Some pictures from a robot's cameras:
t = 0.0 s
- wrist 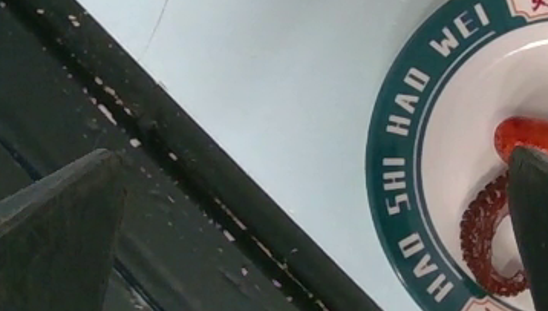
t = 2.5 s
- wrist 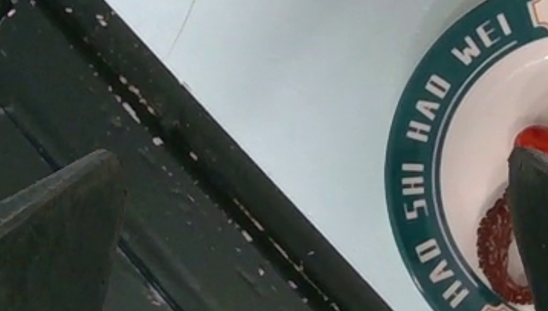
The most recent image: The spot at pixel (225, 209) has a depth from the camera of 38.2 cm.
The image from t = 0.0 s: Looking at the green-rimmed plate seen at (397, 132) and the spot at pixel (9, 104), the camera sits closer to the green-rimmed plate seen at (397, 132).
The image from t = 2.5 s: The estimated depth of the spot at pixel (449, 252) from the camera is 33.3 cm.
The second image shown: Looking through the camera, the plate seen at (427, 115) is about 33.2 cm away.
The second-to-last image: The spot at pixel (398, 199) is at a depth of 33.1 cm.
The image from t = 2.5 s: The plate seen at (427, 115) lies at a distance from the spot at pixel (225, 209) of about 12.7 cm.
